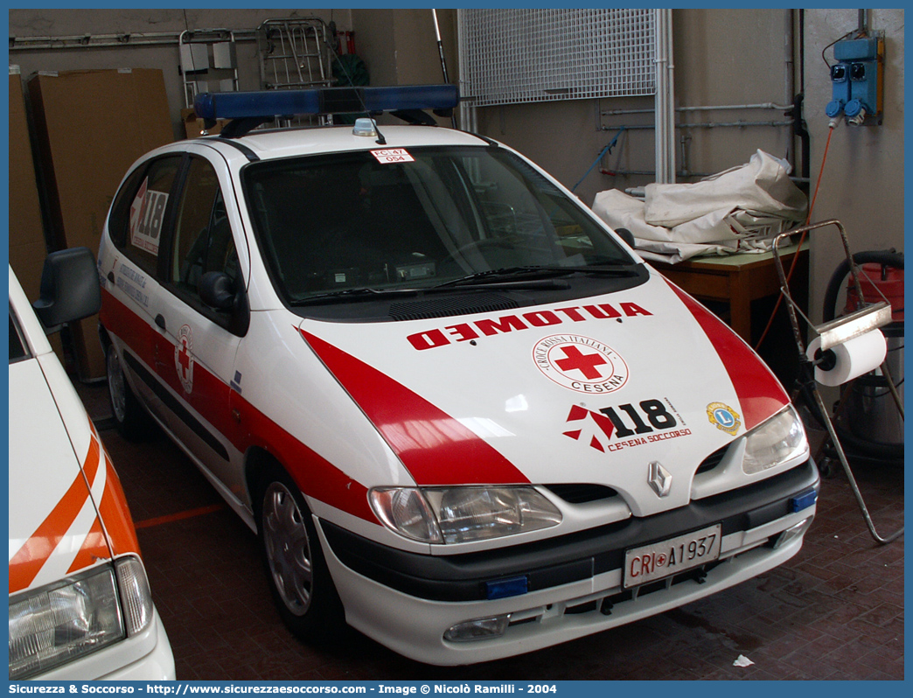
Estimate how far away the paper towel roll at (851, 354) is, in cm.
327.3
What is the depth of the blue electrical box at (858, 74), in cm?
389.3
